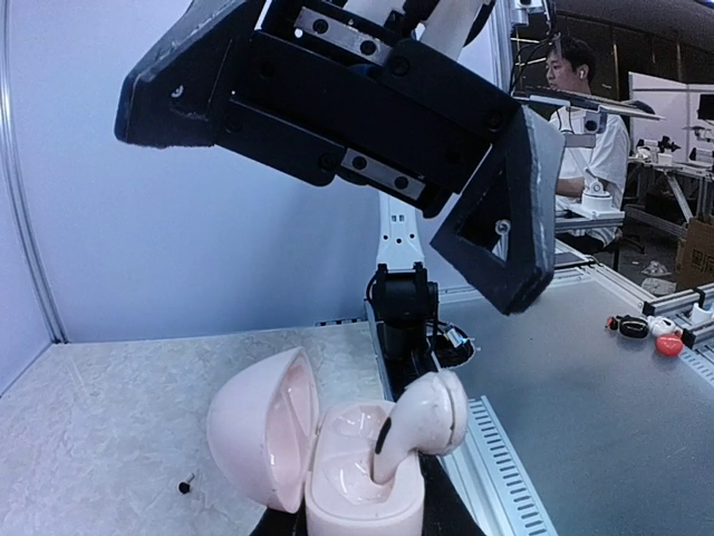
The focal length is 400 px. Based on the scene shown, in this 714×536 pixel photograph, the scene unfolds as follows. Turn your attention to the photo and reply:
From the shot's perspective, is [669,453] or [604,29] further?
[604,29]

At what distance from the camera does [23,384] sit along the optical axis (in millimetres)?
535

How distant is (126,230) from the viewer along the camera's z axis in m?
0.693

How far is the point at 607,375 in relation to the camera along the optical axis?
0.468 meters

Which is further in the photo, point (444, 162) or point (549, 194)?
point (444, 162)

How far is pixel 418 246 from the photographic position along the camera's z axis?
0.499 meters

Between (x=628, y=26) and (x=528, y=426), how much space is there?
196.55 inches

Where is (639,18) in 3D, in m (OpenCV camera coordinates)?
(3.271, -2.907, 3.087)

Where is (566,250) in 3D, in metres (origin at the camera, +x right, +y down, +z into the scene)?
(0.541, -0.047, 0.930)

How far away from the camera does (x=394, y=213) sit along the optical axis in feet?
1.631

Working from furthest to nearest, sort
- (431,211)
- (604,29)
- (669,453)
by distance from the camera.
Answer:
(604,29), (669,453), (431,211)

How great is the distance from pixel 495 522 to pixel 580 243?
1135 millimetres

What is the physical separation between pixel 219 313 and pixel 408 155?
0.705 m

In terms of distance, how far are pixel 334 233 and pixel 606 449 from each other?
0.568 meters

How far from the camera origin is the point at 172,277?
28.88 inches

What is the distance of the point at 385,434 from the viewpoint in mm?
73

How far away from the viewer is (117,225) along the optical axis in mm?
686

